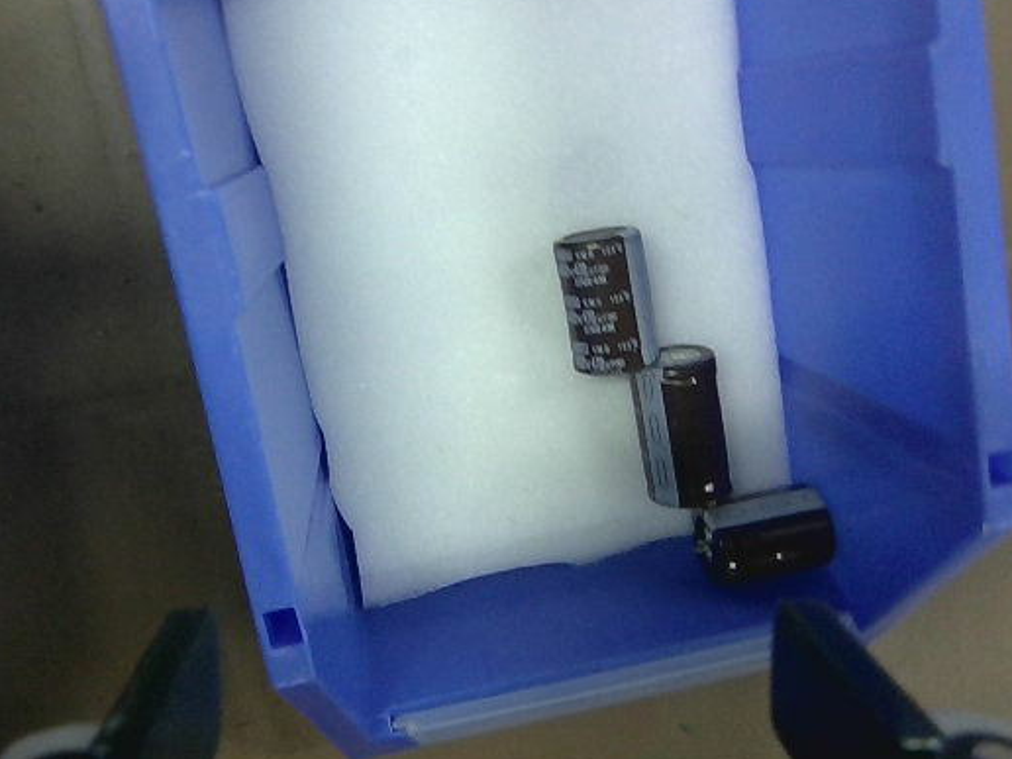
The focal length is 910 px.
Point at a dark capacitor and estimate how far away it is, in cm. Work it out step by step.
Position in the image: (601, 261)
Edge pixels: (595, 229), (620, 372)
Size in pixels = √((620 − 595)² + (372 − 229)²) = 145 px
True size ≈ 5.0 cm
Distance = focal length × true size / size in pixels = 910 × 5.0 / 145 = 31.4 cm
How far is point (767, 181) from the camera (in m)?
0.31
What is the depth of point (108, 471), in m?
0.35
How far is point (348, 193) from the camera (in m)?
0.32
